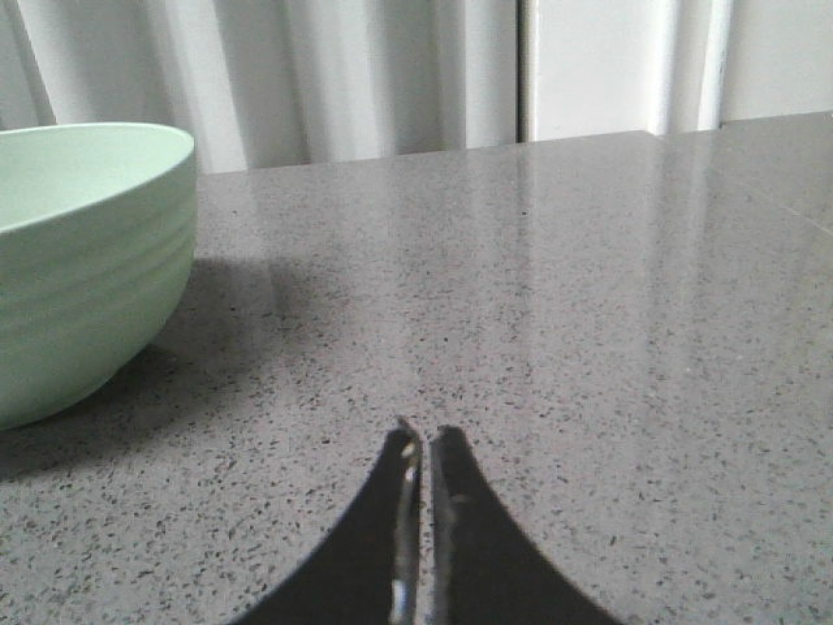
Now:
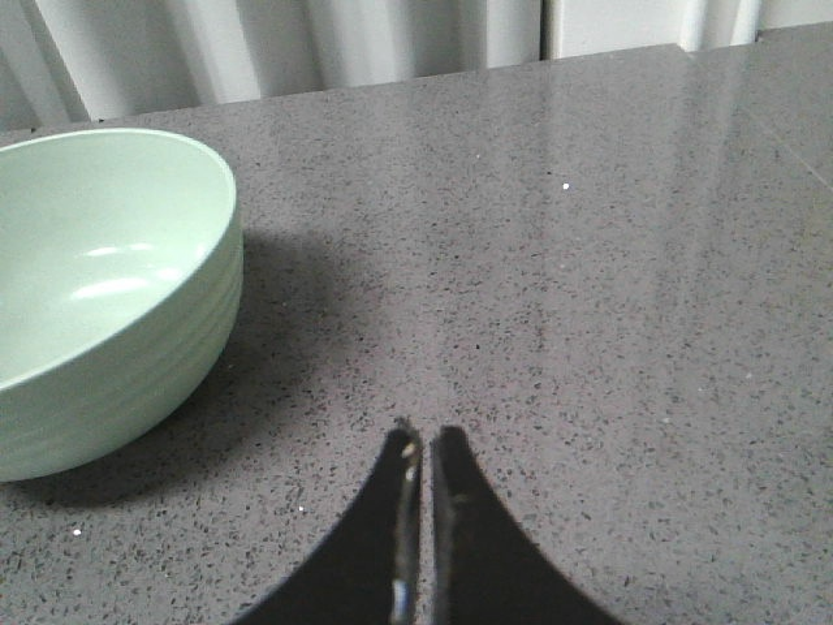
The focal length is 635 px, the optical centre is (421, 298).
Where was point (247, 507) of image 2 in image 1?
[168, 479]
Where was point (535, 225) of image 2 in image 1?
[509, 249]
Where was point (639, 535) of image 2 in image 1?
[626, 496]
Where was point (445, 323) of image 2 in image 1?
[412, 322]
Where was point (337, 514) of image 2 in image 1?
[272, 484]
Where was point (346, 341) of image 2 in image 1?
[304, 338]
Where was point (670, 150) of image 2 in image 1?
[644, 196]
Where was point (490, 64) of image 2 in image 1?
[468, 146]
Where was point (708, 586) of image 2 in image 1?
[712, 543]
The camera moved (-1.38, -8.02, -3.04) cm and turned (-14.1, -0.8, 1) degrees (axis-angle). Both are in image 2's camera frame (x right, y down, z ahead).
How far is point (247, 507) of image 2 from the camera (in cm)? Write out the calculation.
Same point in image 1: (168, 479)
Lens distortion: small
Without the rotation = (168, 479) rotated by (14.1, 0.8, -1) degrees = (189, 322)
Disparity in y = 322 - 507 = -185 px
Pixels from centre = 322 - 298 = 24 px
Depth = (focal length * move down - pixels from centre * move ahead) / disparity = (635 * (-8.02) - 24 * (-3.04)) / (-185) = (-5092.7 - (-72.96)) / (-185) = -5019.74 / (-185) = 27.1 cm
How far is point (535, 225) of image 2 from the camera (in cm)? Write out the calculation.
Same point in image 1: (509, 249)
Lens distortion: small
Without the rotation = (509, 249) rotated by (14.1, 0.8, -1) degrees = (521, 83)
Disparity in y = 83 - 225 = -142 px
Pixels from centre = 83 - 298 = -215 px
Depth = (focal length * move down - pixels from centre * move ahead) / disparity = (635 * (-8.02) - (-215) * (-3.04)) / (-142) = (-5092.7 - 653.6) / (-142) = -5746.3 / (-142) = 40.5 cm
